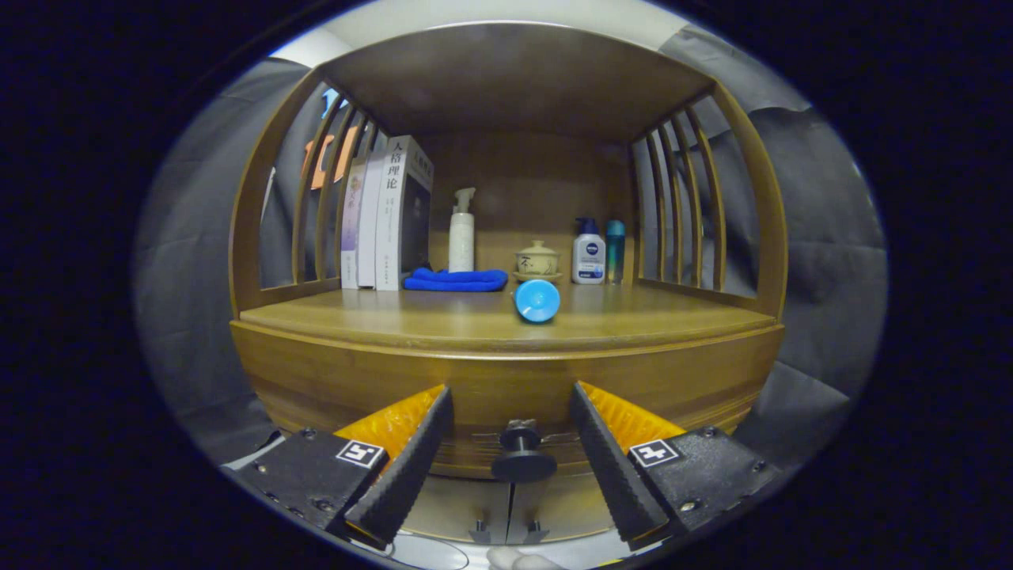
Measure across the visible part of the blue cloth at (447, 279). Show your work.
Physical span ≈ 14.6 cm
Endpoints: (407, 278), (506, 281)
Span in the image = √((506 − 407)² + (281 − 278)²) = 99 px
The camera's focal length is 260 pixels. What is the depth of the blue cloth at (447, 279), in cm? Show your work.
Distance from the camera = focal length × physical span ÷ span in the image = 260 × 14.6 ÷ 99 = 38.3 cm
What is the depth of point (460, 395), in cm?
14.2
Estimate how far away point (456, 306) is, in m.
0.246
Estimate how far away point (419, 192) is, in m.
0.394
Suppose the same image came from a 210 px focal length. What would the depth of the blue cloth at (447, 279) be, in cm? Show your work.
Distance from the camera = focal length × physical span ÷ span in the image = 210 × 14.6 ÷ 99 = 31.0 cm
